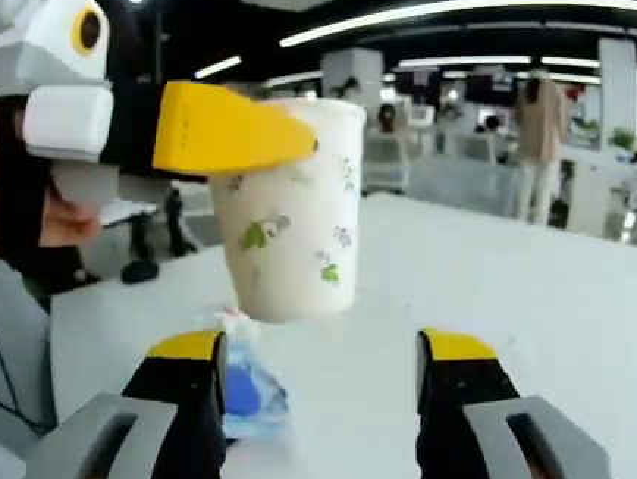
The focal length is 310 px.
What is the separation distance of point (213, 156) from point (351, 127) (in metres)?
0.056

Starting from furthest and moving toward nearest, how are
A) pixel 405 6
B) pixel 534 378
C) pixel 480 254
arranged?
pixel 405 6, pixel 480 254, pixel 534 378

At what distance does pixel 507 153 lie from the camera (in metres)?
2.400

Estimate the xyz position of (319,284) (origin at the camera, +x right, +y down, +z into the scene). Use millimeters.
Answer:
(0, 18, 122)

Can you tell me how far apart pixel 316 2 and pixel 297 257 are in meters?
3.890

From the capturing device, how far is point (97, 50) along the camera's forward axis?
11.8 centimetres

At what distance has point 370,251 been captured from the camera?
29.56 inches

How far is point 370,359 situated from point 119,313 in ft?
1.536

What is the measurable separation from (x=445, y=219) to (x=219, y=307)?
709 millimetres

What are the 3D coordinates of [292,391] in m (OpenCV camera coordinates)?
(-0.032, 0.202, 0.376)

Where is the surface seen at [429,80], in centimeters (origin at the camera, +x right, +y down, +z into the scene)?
(131.7, -181.6, 311.7)

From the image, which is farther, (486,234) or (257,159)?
(486,234)

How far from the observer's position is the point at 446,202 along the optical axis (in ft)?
3.703

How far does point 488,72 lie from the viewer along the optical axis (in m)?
2.595

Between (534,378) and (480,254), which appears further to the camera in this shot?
(480,254)

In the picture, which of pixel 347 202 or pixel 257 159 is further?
pixel 347 202

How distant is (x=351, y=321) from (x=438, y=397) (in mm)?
453

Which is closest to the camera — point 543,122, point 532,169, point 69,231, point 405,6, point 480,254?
point 69,231

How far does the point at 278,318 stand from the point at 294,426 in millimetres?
275

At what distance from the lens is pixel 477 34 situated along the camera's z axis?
4.068 m

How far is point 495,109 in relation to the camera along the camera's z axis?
2663 millimetres

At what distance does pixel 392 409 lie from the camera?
0.338 metres

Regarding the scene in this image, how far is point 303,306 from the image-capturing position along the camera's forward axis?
0.405 feet
